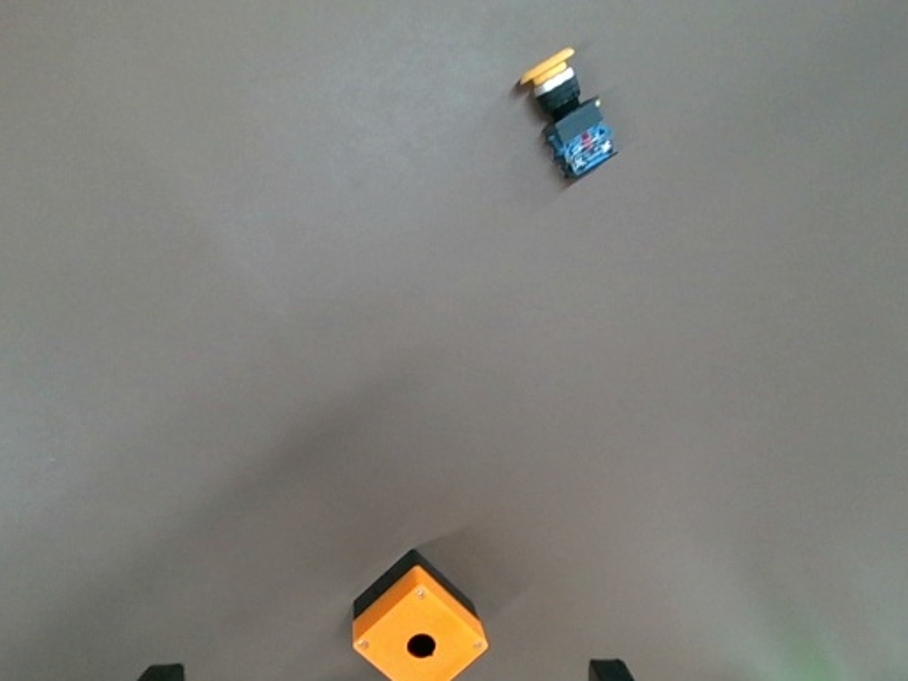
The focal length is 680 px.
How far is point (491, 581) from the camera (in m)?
0.573
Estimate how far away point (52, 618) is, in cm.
53.9
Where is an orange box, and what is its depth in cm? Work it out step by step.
Location: (418, 630)
Opposite edges: (374, 586), (459, 671)
Apparent size = sqrt((459 - 374)^2 + (671 - 586)^2) = 120 px
Actual size: about 9.2 cm
Depth = focal length * actual size / apparent size = 680 * 9.2 / 120 = 52.1 cm
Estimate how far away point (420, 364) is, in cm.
51.8
